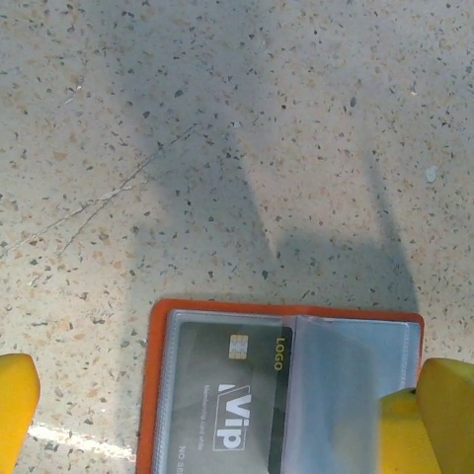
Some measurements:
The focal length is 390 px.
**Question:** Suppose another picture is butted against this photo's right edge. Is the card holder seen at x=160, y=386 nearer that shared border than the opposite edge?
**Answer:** no

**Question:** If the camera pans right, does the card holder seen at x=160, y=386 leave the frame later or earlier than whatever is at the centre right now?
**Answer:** earlier

